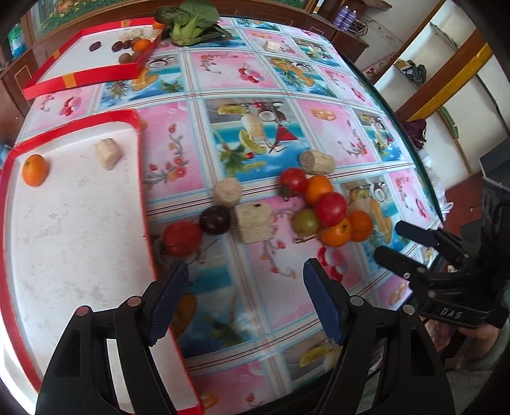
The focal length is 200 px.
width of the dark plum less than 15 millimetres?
no
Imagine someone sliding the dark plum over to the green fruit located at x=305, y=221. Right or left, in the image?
right
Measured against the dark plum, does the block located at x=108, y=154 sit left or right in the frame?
left
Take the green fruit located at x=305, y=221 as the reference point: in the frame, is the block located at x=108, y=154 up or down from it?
up
